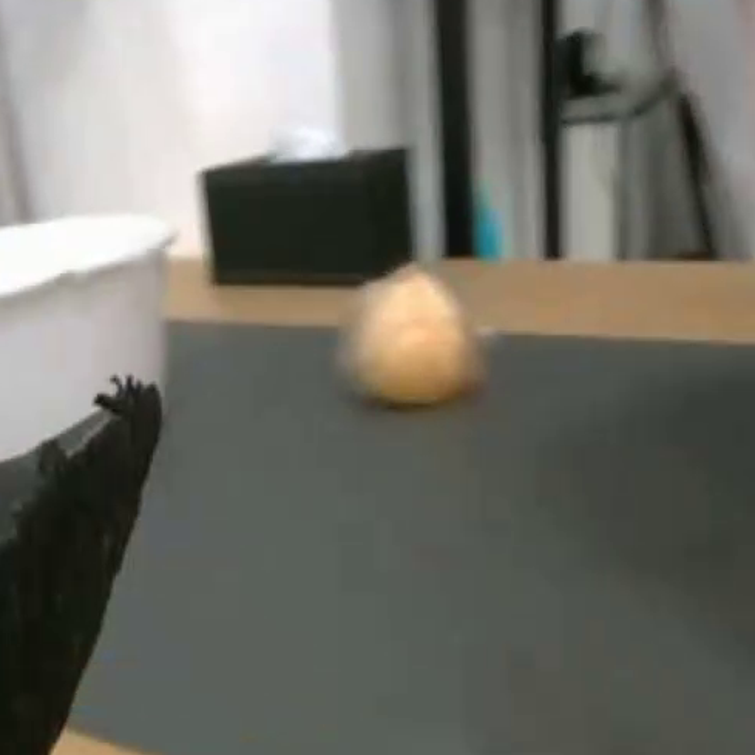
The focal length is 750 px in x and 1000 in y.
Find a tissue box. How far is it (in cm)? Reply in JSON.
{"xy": [328, 221], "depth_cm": 77.5}
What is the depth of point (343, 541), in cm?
36.5
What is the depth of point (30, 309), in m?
0.382
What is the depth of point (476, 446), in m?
0.438
